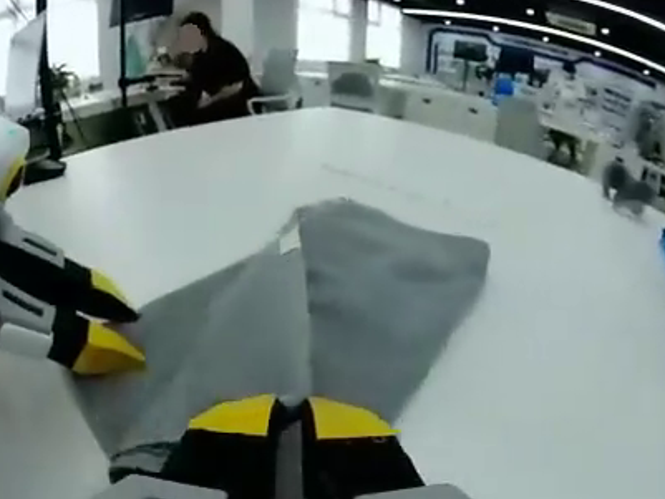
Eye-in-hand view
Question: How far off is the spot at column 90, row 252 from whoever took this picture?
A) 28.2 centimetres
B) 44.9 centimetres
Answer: A)

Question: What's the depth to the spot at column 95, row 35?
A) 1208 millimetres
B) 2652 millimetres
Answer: B)

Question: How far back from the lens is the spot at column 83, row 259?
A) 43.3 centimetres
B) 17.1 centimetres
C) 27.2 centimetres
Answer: C)

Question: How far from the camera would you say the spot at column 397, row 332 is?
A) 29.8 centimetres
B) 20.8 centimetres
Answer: B)

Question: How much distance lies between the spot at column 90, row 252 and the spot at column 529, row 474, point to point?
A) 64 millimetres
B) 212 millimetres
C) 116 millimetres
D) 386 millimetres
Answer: D)

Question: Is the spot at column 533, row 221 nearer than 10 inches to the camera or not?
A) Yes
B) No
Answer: B)

